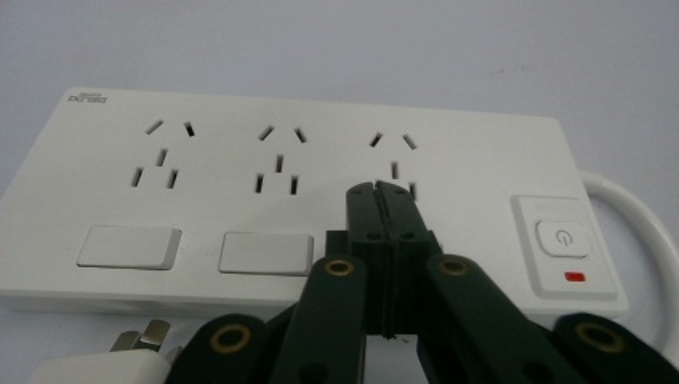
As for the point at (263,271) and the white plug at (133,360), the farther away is the point at (263,271).
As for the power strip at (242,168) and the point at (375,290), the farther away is the power strip at (242,168).
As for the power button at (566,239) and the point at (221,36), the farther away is the point at (221,36).
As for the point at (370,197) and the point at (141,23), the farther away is the point at (141,23).
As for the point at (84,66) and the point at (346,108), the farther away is the point at (84,66).
